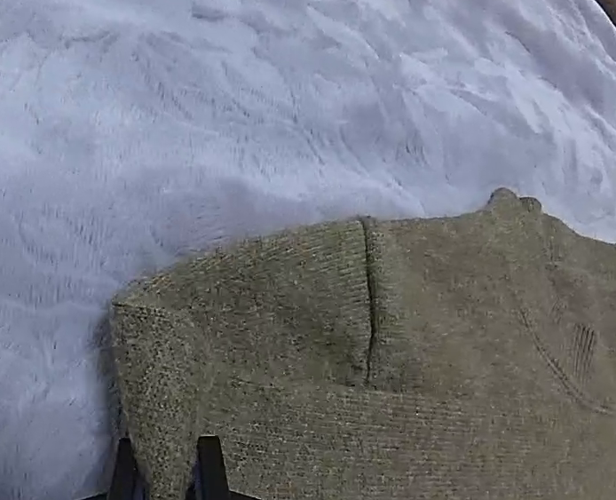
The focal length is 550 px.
[request] Please give distance of the olive knit sweater at pixel x=477, y=435 from pixel x=149, y=345.
[reply] 12 centimetres
[request] Let me know the depth of the olive knit sweater at pixel x=477, y=435.
[reply] 18 centimetres
[request] Between pixel x=499, y=491 and pixel x=417, y=125, which is nearer the lens?
[reply] Pixel x=499, y=491
[request] distance from pixel x=448, y=249 to pixel x=311, y=134?
[reply] 7 centimetres
[request] What's the distance to pixel x=448, y=249 from the camera position?
[reply] 20 centimetres
[request] Compare the depth of pixel x=149, y=345 and pixel x=311, y=134. Which is farther?
[reply] Pixel x=311, y=134
